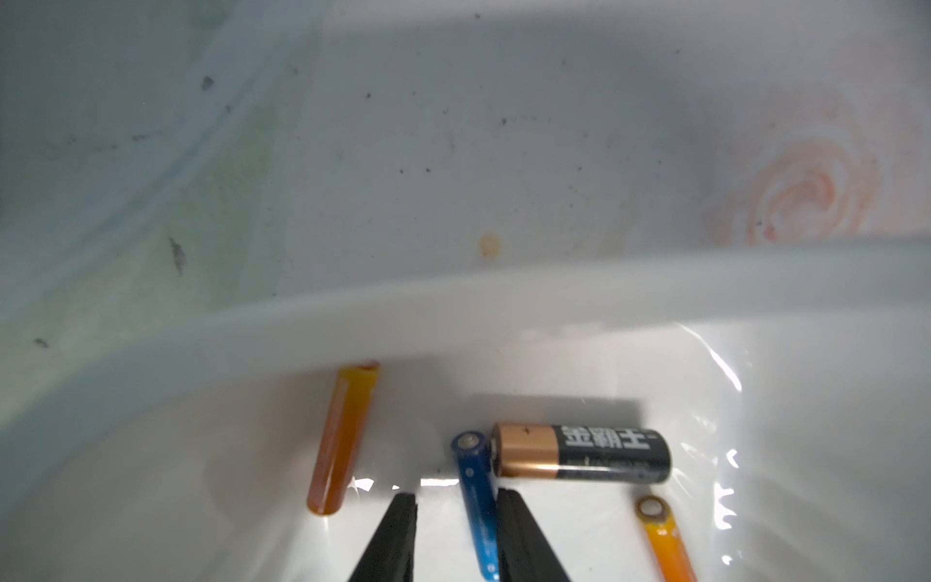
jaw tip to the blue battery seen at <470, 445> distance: 0.015 m
